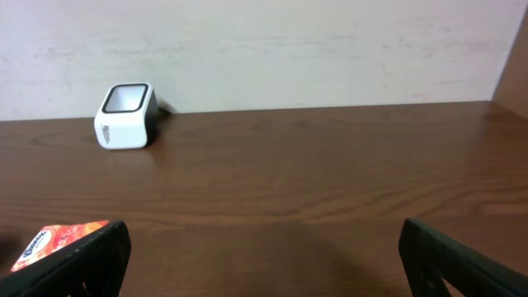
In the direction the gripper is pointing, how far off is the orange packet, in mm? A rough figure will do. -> 143 mm
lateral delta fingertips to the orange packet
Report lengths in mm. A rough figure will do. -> 219 mm to the left
